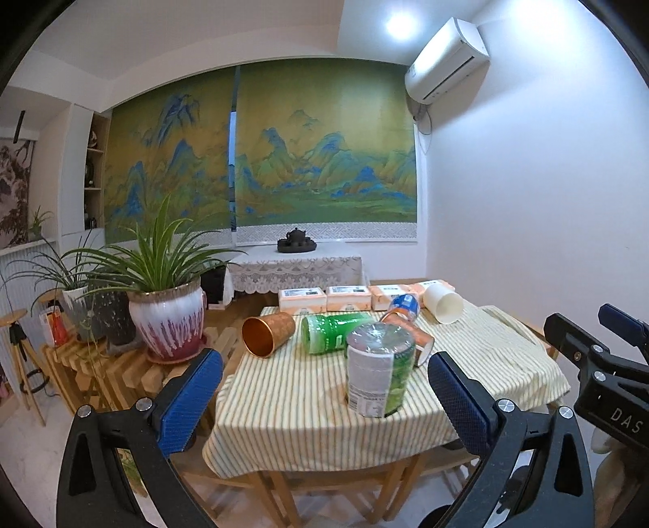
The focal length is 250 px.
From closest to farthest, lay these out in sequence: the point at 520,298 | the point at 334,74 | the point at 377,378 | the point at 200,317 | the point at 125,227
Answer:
1. the point at 377,378
2. the point at 200,317
3. the point at 520,298
4. the point at 334,74
5. the point at 125,227

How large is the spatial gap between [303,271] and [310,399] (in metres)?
1.001

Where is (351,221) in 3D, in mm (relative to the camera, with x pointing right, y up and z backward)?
(205, 433, -1947)

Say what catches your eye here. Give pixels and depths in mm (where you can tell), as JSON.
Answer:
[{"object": "gold cup", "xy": [266, 334]}, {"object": "green cup", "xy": [331, 331], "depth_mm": 408}, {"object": "slatted wooden stand", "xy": [121, 372], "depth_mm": 349}, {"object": "striped table", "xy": [292, 401], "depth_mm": 304}, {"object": "lace-covered side table", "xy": [295, 272]}, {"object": "potted plant", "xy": [166, 320], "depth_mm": 362}]

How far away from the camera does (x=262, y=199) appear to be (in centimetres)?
185.4

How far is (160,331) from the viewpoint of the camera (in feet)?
1.186

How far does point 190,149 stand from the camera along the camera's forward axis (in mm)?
1678

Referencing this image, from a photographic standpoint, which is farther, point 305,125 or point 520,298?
point 305,125

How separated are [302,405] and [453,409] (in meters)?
0.262

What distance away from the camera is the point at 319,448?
10.56 inches

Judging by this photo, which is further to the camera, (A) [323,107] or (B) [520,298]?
(A) [323,107]

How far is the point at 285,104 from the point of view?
1.658m

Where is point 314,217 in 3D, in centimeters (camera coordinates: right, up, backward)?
(-9.3, 46.2, -191.9)

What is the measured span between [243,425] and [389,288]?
0.495m

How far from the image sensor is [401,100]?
1689 millimetres

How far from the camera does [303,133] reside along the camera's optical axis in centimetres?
173.9

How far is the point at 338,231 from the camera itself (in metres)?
1.959

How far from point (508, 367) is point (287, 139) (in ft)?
6.507
